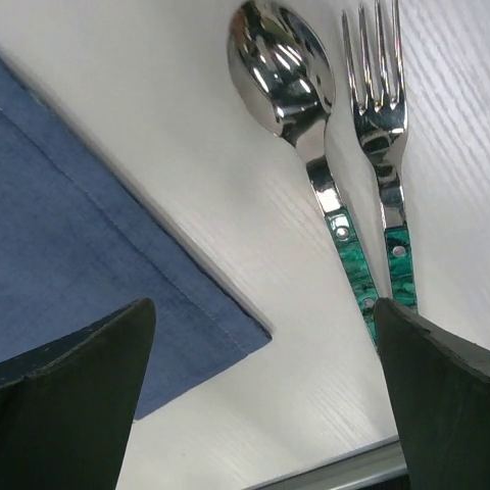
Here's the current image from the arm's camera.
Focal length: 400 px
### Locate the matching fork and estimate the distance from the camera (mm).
x=376, y=82, 176 mm

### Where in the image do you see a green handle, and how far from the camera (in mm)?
x=354, y=262, 210 mm

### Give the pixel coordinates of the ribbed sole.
No ribbed sole in view, so I can't say.

